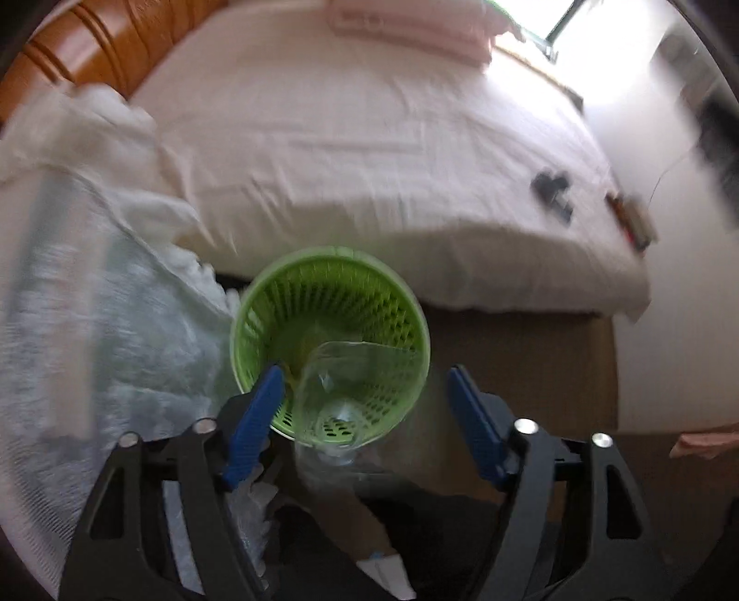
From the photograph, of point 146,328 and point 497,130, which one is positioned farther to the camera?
point 497,130

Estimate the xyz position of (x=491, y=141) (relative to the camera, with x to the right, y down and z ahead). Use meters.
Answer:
(0.338, -0.426, 0.618)

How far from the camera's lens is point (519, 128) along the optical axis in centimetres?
69.0

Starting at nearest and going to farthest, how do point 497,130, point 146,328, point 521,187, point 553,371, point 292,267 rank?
point 146,328
point 292,267
point 521,187
point 497,130
point 553,371

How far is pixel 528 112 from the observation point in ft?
2.501

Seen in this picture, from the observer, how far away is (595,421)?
998 mm

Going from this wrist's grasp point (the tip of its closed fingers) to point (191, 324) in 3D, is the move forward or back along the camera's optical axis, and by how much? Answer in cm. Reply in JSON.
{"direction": "forward", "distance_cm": 14.0}

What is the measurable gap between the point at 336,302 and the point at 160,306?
35.7 cm

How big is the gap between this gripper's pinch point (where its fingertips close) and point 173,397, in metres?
0.224

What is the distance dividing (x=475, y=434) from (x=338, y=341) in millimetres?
497

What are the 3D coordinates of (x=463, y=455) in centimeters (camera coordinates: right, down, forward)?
(35.3, 55.3, 87.1)

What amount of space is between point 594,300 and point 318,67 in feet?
3.597

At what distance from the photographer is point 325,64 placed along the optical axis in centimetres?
59.0

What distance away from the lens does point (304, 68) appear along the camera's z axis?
0.569 m

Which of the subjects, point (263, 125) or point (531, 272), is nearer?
point (263, 125)

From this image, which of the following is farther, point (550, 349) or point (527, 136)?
point (550, 349)

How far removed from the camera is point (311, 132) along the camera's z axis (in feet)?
1.631

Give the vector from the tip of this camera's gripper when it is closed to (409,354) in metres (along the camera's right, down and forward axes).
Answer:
(0.068, 0.046, 0.292)

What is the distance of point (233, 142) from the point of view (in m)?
0.452

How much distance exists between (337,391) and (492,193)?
0.519 meters

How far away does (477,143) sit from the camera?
59.9cm

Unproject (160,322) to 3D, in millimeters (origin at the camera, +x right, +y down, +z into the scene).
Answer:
(-186, 19, 210)

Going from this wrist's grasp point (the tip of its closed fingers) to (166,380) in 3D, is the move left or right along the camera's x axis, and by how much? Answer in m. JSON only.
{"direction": "left", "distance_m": 0.188}

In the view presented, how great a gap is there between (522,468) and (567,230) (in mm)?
744

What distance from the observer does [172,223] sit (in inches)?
8.34

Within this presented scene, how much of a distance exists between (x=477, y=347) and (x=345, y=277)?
2.325 ft

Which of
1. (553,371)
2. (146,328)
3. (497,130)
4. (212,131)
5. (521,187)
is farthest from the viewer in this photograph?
(553,371)
